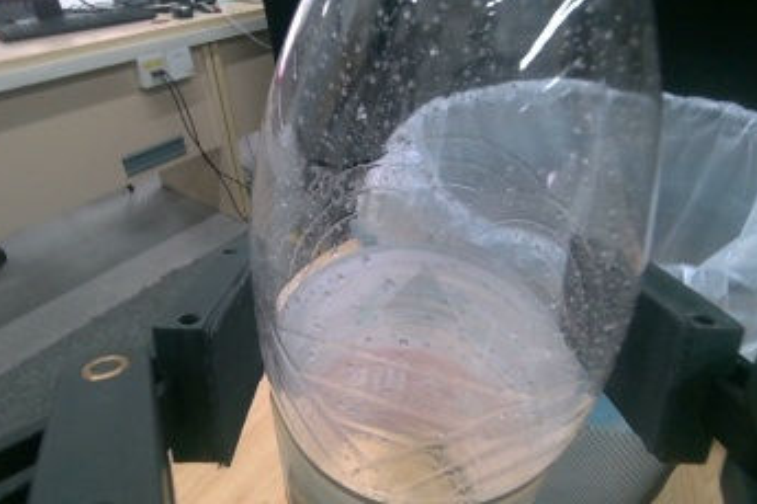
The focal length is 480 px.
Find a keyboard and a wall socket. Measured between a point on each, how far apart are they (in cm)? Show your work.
Keyboard: at (31, 27), depth ≈ 136.8 cm
Wall socket: at (172, 60), depth ≈ 141.6 cm
Gap across the image ≈ 39.7 cm
Depth gap = 141.6 - 136.8 = 4.8 cm
Straight-line distance = sqrt(gap across the image^2 + depth gap^2) = sqrt(39.7^2 + 4.8^2) = 40.0 cm
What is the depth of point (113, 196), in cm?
208.7
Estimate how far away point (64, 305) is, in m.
1.50
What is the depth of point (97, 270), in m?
1.65
